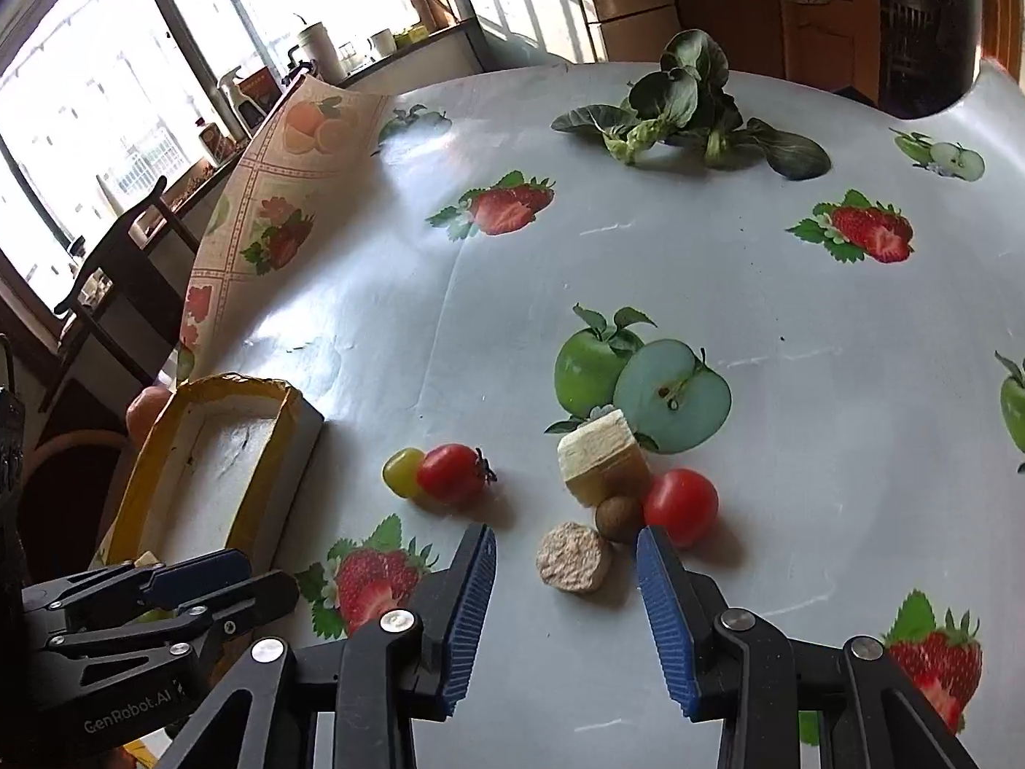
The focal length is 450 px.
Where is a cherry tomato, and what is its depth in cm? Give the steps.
Location: (682, 498)
Endpoints: (653, 484), (711, 527)
Span in pixels = √((711 − 653)² + (527 − 484)²) = 72 px
Actual span ≈ 2.9 cm
Depth = focal length × actual span / span in pixels = 450 × 2.9 / 72 = 18.1 cm
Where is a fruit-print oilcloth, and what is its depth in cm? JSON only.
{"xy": [286, 196], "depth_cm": 37.3}
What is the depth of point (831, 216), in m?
0.236
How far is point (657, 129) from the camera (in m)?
0.264
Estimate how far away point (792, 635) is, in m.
0.145
